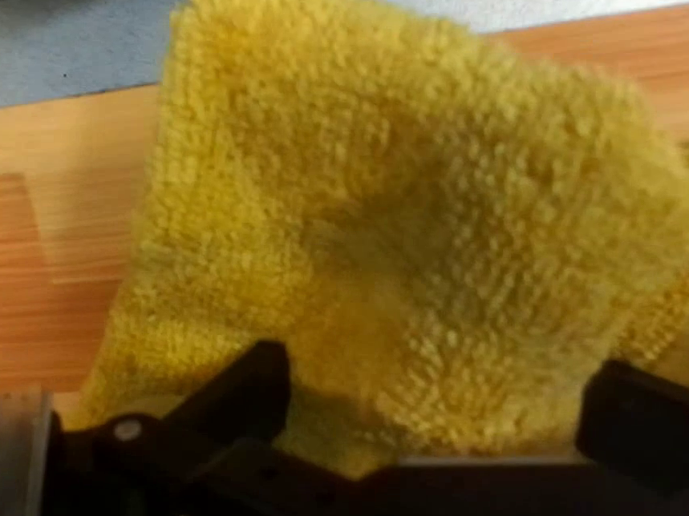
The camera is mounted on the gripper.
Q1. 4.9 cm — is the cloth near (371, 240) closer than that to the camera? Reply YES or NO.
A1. NO

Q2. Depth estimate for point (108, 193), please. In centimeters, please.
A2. 14.4 cm

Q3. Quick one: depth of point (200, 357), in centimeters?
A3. 12.9 cm

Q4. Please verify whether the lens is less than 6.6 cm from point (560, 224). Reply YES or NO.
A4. NO

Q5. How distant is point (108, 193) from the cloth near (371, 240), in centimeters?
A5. 6.9 cm

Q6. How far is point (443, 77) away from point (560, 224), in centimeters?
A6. 3.4 cm

